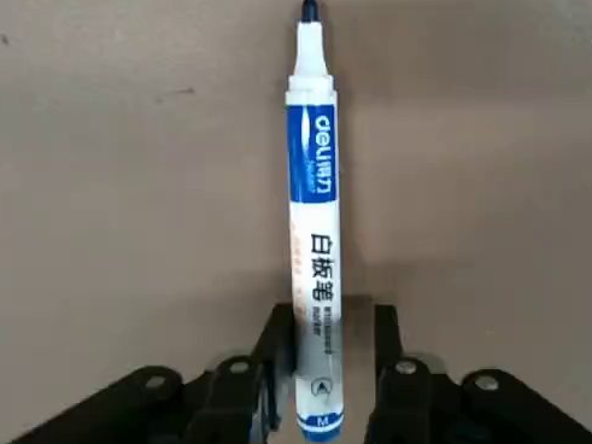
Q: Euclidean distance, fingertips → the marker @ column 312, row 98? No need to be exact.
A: 8 cm
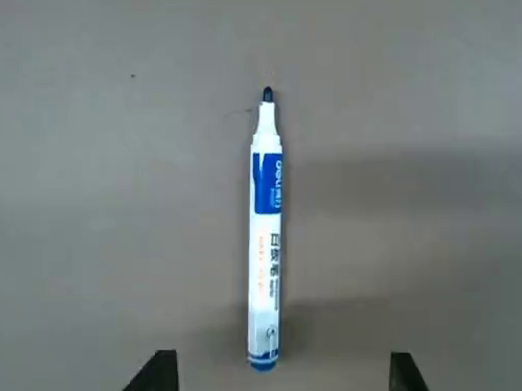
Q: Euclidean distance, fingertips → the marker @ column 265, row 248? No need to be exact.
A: 6 cm
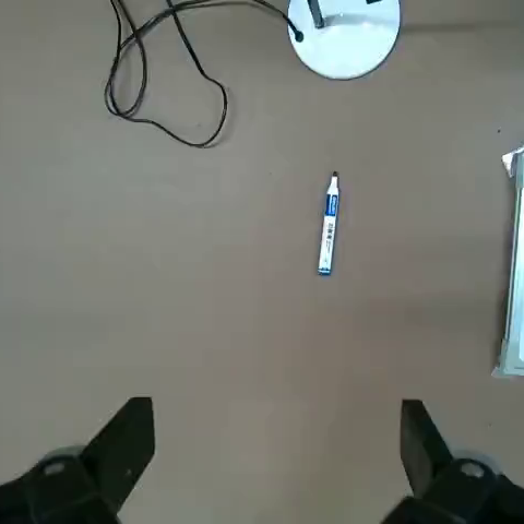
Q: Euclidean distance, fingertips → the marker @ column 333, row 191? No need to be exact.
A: 43 cm
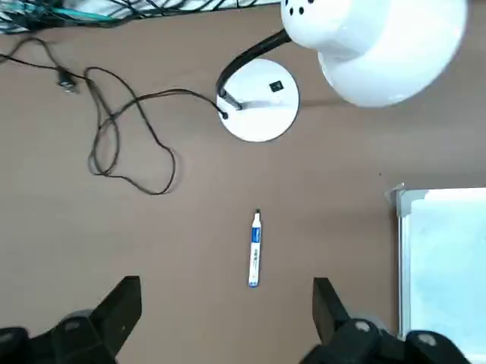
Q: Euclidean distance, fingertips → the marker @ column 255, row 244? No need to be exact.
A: 36 cm
